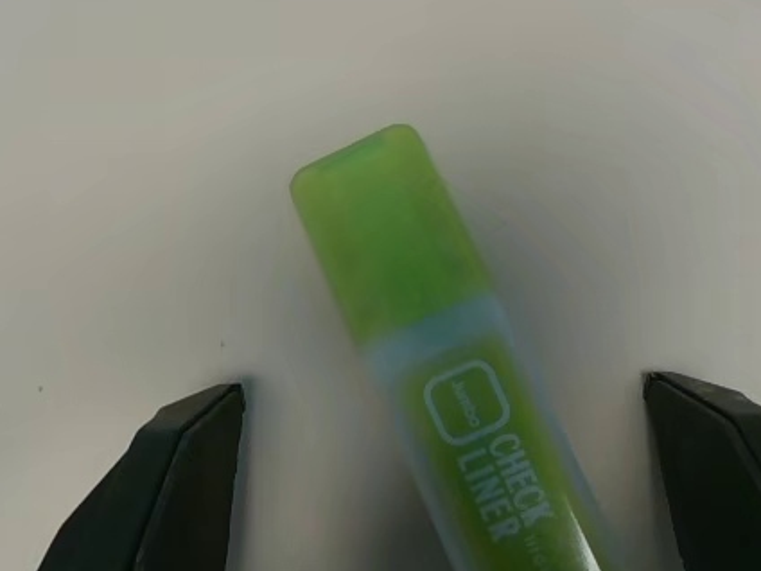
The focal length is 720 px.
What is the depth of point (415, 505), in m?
0.122
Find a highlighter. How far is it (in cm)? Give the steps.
Location: (512, 509)
Opposite edges: (403, 454), (541, 392)
Size in the image = sqrt((541 - 403)^2 + (454 - 392)^2) = 151 px
True size ≈ 2.5 cm
Distance from the camera = focal length * true size / size in the image = 720 * 2.5 / 151 = 11.9 cm
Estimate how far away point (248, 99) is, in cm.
13.5
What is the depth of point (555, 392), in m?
0.120
